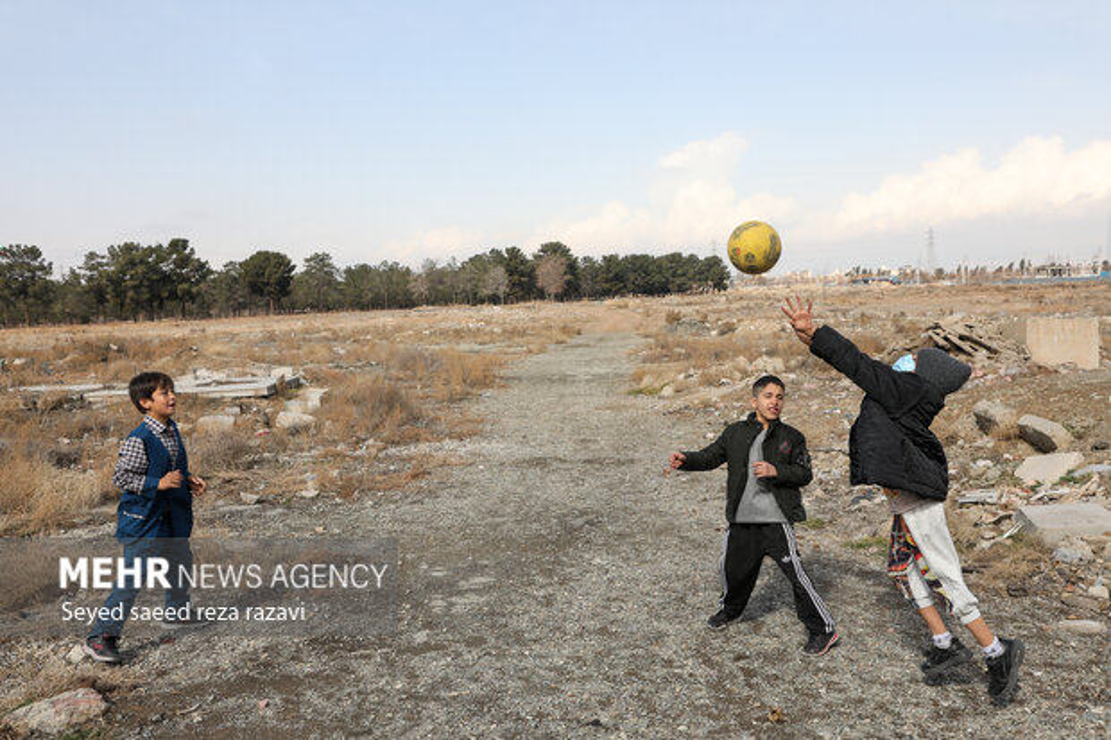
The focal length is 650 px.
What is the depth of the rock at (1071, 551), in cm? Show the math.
Opposite edges: (1052, 555), (1092, 549)
Physical size ~ 31.3 cm
Apparent size = sqrt((1092 - 1052)**2 + (555 - 549)**2) = 40 px
Depth = focal length * physical size / apparent size = 650 * 31.3 / 40 = 508.6 cm
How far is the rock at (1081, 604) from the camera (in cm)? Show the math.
Opposite edges: (1060, 597), (1101, 608)
Physical size ~ 29.0 cm
Apparent size = sqrt((1101 - 1060)**2 + (608 - 597)**2) = 42 px
Depth = focal length * physical size / apparent size = 650 * 29.0 / 42 = 448.8 cm
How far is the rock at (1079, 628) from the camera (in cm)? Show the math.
Opposite edges: (1057, 626), (1107, 626)
Physical size ~ 31.1 cm
Apparent size = 1107 - 1057 = 50 px
Depth = focal length * physical size / apparent size = 650 * 31.1 / 50 = 404.3 cm
